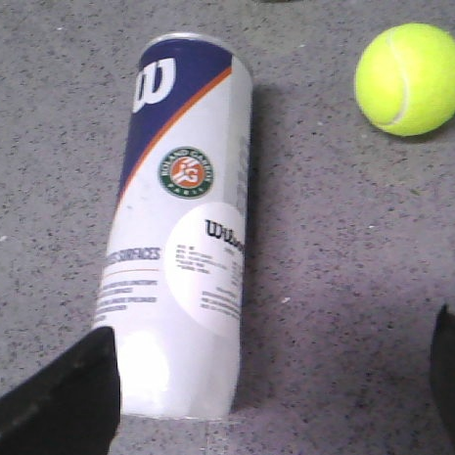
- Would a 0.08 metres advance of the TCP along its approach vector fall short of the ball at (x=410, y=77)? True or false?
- true
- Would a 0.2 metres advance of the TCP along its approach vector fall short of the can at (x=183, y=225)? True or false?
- false
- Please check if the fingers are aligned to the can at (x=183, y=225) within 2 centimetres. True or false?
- false
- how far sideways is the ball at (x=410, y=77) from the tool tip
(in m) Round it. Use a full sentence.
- For the fingers to line up with the ball at (x=410, y=77), the hand should shift 0.08 metres right.
